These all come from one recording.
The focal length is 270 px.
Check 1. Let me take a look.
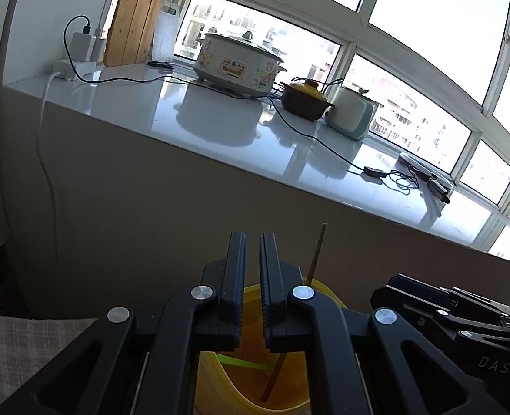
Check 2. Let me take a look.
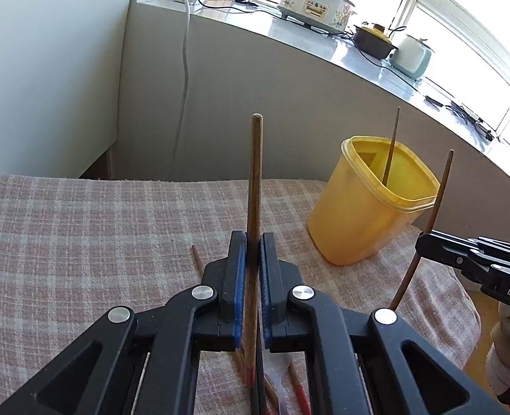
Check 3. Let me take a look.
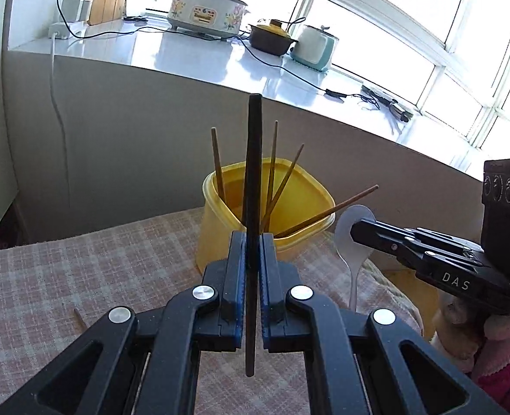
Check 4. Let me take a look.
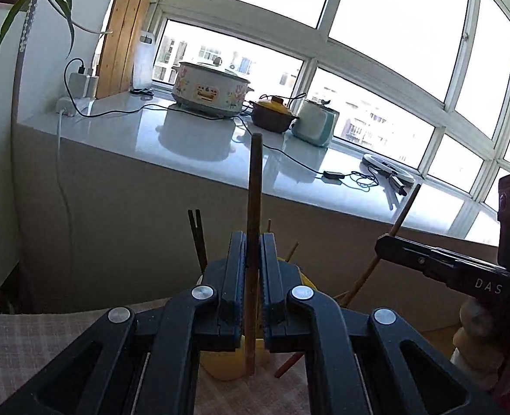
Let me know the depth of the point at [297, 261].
~510 mm
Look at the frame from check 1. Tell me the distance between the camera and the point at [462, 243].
~386 mm
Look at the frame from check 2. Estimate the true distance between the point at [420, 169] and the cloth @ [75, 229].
~445 mm
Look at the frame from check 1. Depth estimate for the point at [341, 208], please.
~321 mm
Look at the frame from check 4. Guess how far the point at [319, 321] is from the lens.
~73 mm
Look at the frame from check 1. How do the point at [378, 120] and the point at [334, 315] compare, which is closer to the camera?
The point at [334, 315]
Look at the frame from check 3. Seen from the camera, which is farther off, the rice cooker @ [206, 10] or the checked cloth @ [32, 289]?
The rice cooker
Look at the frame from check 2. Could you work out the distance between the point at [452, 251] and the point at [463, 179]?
~450 mm
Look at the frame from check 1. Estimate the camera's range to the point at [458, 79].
~908 mm
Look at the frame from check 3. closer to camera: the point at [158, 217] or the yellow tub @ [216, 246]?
The yellow tub @ [216, 246]
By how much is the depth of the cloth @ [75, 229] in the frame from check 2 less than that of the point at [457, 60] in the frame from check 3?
833 mm
